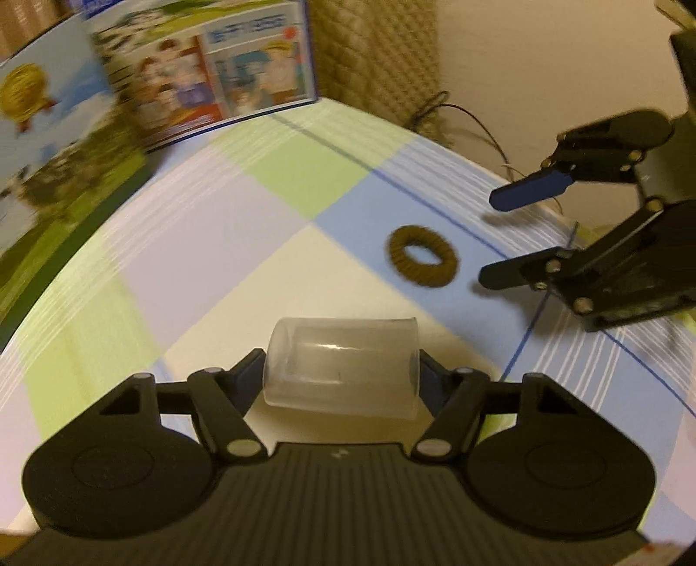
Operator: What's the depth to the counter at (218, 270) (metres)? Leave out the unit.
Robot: 0.223
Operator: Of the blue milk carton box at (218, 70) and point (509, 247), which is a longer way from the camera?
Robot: blue milk carton box at (218, 70)
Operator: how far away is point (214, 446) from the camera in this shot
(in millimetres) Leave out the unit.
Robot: 60
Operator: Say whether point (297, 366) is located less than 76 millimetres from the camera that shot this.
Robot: no
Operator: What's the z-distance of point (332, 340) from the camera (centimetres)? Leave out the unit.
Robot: 14.2
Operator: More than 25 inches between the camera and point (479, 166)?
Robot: no
